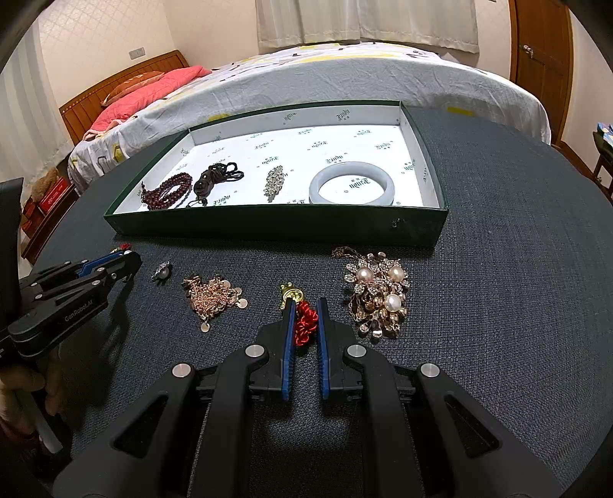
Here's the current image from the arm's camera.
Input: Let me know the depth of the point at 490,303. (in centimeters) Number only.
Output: 10.8
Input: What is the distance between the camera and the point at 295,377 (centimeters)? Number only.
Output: 10.8
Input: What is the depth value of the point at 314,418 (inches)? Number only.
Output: 3.6
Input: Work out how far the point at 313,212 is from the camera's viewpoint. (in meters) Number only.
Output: 0.135
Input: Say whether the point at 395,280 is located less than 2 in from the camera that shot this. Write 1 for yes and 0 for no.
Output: 0
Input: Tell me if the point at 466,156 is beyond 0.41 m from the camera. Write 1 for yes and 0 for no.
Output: 0
